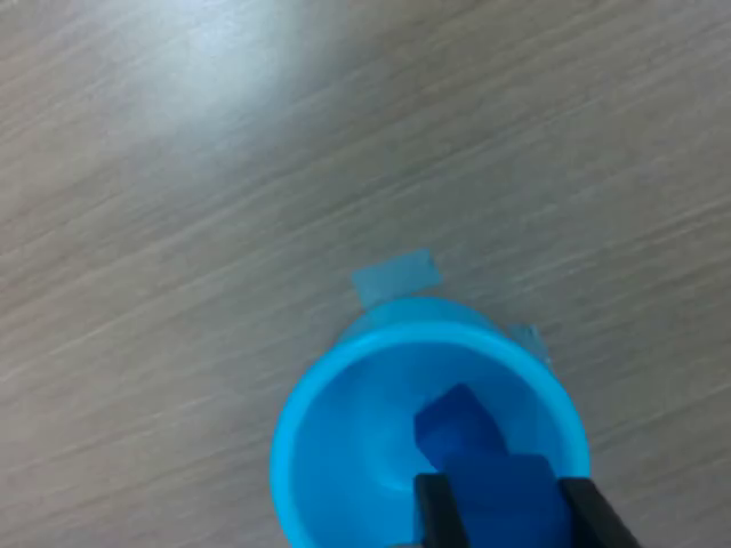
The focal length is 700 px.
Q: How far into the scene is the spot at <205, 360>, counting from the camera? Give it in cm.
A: 29.4 cm
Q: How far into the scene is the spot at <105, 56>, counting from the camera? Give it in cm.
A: 27.2 cm
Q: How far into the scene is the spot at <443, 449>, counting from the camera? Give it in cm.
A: 26.3 cm
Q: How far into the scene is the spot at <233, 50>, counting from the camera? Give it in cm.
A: 26.9 cm
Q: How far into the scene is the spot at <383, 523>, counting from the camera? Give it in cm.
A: 26.2 cm
